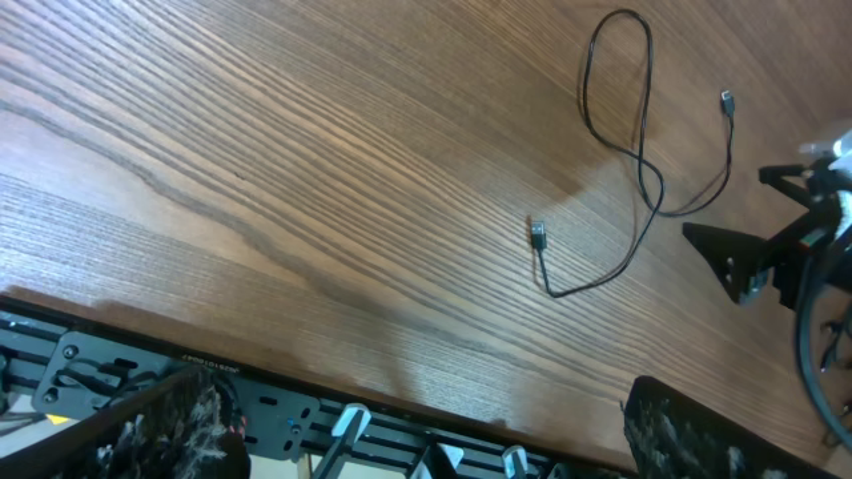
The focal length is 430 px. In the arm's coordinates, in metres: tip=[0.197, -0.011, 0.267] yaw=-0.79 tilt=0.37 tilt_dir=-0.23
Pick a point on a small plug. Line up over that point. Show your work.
Small plug: pixel (537, 226)
Going straight down, the gripper lands at: (318, 195)
Gap right in the picture ≈ 0.210 m
Gap up in the picture ≈ -0.041 m
Picture right, in the arm's axes = (cos(yaw), sin(yaw)) = (cos(-0.79), sin(-0.79)) = (0.704, -0.710)
Picture up, in the arm's axes = (-sin(yaw), cos(yaw)) = (0.710, 0.704)
Move = gap right × picture right + gap up × picture up = 0.210 × (0.704, -0.710) + (-0.041) × (0.710, 0.704) = (0.119, -0.178) m
Goal = tip + move = (0.197, -0.011) + (0.119, -0.178) = (0.316, -0.189) m
Distance to move = √(0.119² + (-0.178)²) = 0.214 m
Lined up before the move (within 0.02 m)? 0.214 ≥ 0.02, so no
